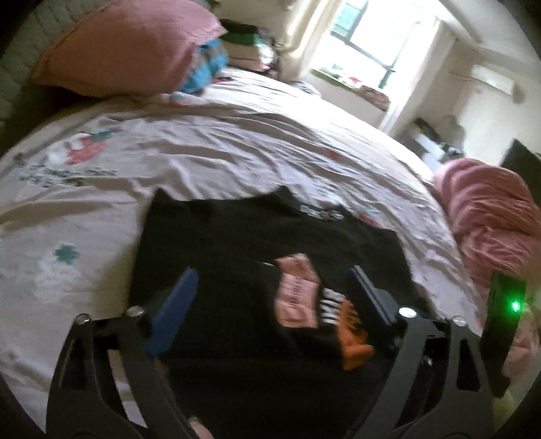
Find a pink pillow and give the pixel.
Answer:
[125, 51]

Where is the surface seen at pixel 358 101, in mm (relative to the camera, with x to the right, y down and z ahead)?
(1209, -1568, 2363)

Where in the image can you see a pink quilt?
(494,209)

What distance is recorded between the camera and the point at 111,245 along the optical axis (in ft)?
0.594

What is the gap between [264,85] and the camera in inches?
41.15

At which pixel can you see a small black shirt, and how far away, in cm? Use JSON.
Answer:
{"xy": [243, 243], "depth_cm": 24.9}

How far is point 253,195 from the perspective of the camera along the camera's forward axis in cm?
33.1

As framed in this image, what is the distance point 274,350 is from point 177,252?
13.7 cm

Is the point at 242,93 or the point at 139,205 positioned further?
the point at 242,93

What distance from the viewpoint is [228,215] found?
0.894ft

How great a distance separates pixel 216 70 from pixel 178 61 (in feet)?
0.776

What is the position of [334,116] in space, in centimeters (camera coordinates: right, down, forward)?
(38.4, -59.3, 110.5)

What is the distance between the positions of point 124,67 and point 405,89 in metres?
3.058

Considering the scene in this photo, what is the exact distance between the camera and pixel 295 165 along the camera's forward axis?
44.9cm

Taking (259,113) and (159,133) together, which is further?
(259,113)

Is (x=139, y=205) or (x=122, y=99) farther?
(x=122, y=99)

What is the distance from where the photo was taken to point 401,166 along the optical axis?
0.949m

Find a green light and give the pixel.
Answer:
(516, 307)

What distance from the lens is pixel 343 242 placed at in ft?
1.054

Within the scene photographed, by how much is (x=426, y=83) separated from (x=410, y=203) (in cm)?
268.0

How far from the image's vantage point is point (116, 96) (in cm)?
35.8

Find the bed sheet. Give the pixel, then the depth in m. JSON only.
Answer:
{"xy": [203, 149], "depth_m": 0.353}
